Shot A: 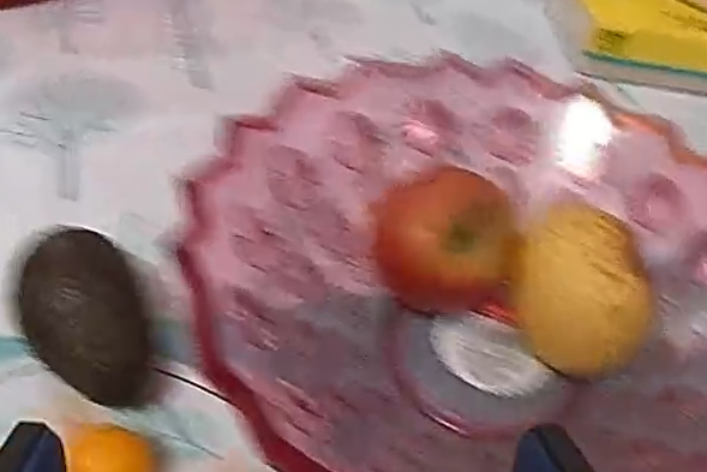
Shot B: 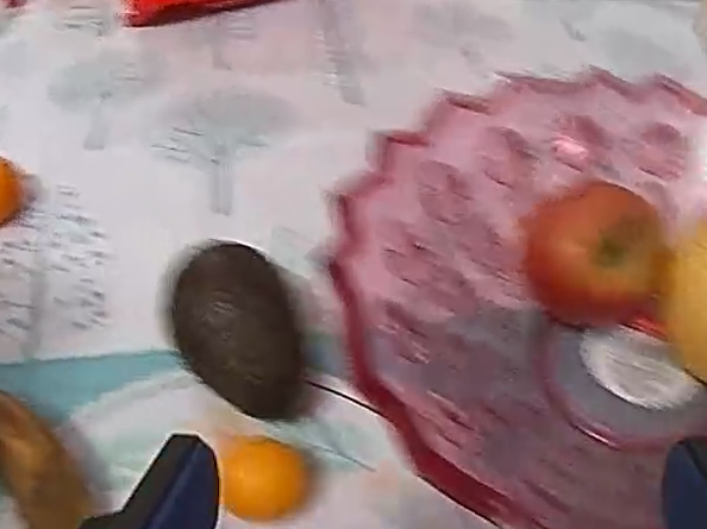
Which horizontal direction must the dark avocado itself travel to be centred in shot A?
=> Right
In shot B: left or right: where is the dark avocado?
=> Left
